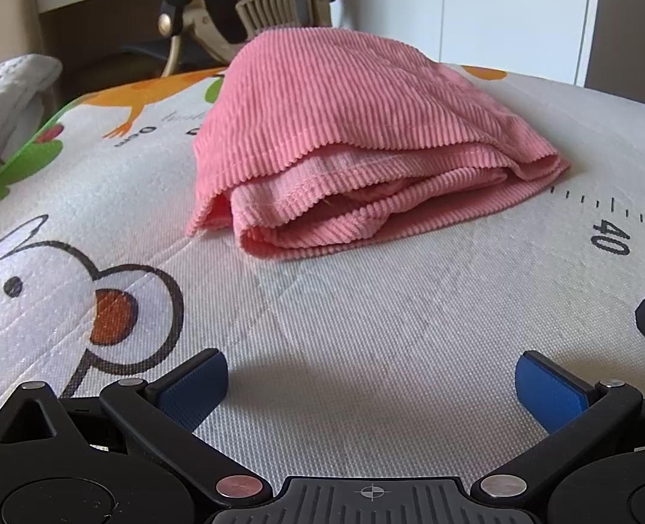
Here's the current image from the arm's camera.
pixel (614, 511) camera distance (millimetres):
47
pixel (332, 423) distance from viewpoint (millimetres):
139
pixel (469, 261) depth (millimetres):
198
distance from camera to pixel (427, 348) (millimetres):
161
3D distance between pixel (316, 484) and pixel (614, 511) (millimetres):
46
nearer item, pixel (582, 209) vs pixel (316, 484):
pixel (316, 484)
estimated depth of pixel (59, 217) (millimetres):
260
